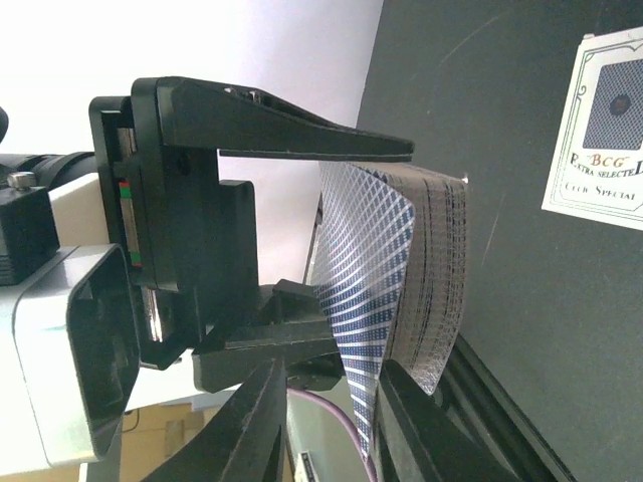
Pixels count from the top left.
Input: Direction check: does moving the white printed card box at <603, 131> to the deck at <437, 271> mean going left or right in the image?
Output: left
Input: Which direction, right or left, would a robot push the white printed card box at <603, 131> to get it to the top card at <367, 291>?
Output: left
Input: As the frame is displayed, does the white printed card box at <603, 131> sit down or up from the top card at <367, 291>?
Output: up
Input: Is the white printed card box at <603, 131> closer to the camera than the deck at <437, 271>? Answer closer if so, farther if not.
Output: farther
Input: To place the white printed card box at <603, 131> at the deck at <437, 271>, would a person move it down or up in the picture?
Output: down
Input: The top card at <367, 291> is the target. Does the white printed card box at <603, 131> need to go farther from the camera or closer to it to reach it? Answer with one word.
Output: closer
